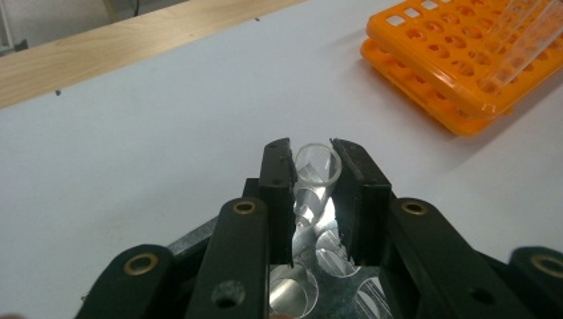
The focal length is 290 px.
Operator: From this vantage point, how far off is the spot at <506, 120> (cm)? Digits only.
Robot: 25.2
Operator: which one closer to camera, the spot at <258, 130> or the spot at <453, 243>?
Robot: spot at <453, 243>
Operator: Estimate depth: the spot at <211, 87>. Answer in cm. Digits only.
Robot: 25.3
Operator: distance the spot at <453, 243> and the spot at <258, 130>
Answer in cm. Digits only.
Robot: 18.4
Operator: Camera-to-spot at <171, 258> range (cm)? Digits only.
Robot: 6.1
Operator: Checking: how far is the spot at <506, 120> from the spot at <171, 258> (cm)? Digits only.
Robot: 29.8
